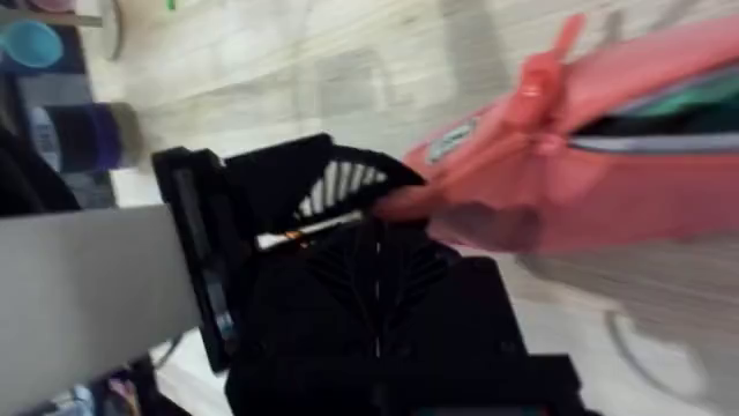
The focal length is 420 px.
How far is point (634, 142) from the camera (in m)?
0.147
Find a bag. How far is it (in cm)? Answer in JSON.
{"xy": [591, 163], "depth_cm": 16.6}
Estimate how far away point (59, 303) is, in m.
0.127
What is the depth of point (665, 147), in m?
0.141
